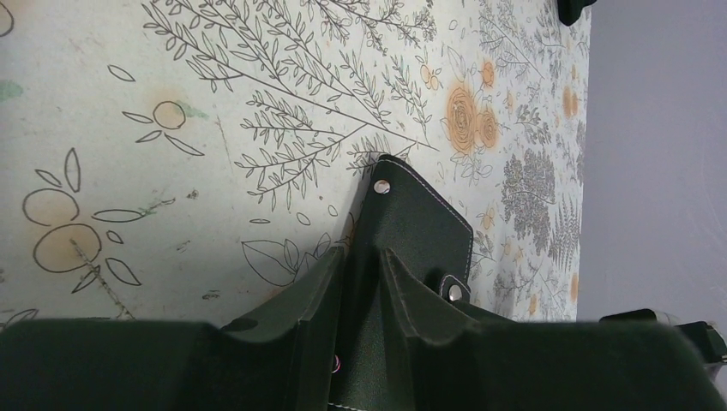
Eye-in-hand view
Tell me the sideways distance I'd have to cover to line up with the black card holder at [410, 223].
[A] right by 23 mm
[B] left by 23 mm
A
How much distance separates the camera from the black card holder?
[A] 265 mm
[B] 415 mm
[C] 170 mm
C
